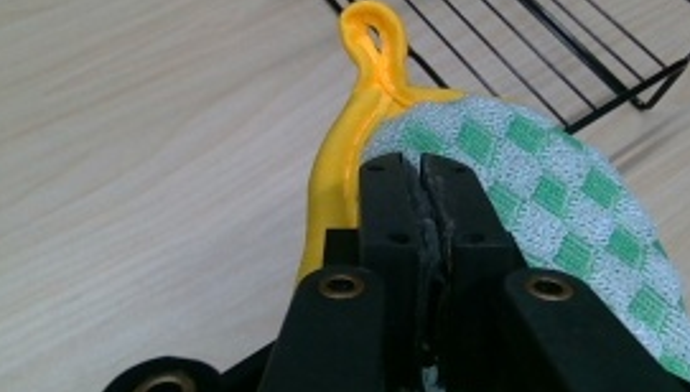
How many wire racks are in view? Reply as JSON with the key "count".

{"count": 1}

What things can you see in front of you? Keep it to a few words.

A checkered potholder and a black wire rack

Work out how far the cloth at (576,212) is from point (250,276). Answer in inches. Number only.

6.2

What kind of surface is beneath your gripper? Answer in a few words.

A light wood-grain surface

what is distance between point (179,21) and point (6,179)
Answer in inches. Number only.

5.0

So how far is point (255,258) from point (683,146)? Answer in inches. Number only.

9.1

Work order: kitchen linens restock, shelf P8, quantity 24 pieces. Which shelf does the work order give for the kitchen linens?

The work order gives shelf P8.

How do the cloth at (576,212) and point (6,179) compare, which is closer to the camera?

cloth at (576,212)

